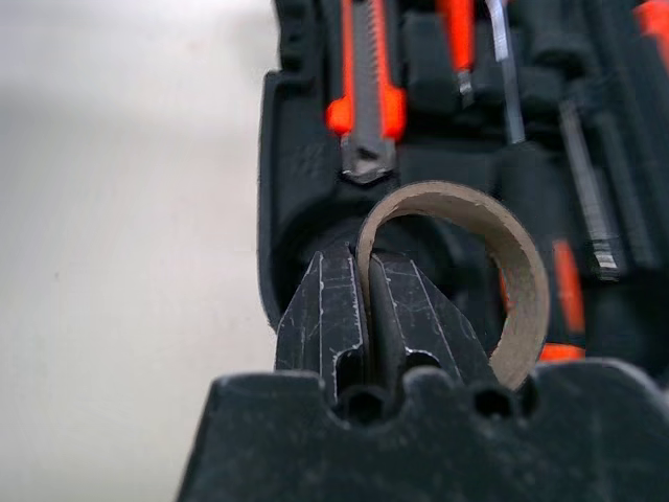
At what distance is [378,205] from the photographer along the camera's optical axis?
121 millimetres

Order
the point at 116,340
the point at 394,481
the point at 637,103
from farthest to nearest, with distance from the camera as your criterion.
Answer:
the point at 637,103
the point at 116,340
the point at 394,481

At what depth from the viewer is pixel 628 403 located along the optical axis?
55 millimetres

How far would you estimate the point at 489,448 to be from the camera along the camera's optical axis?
50mm

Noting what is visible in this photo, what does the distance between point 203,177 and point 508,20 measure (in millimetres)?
157

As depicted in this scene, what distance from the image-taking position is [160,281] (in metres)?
0.147

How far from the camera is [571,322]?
0.130 metres

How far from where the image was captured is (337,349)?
0.064m

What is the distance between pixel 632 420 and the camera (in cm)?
5.3

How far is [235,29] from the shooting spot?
198 millimetres

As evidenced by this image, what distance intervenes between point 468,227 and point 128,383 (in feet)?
0.402

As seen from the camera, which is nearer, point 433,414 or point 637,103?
point 433,414

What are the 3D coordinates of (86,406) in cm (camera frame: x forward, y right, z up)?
(13.1, -7.8, -5.0)

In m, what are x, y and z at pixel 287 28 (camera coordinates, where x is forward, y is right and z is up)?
(0.169, -0.017, 0.091)

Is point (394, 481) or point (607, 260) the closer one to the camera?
point (394, 481)

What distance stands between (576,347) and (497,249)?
0.041 metres

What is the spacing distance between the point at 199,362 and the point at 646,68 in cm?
21.7

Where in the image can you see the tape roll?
(491, 271)
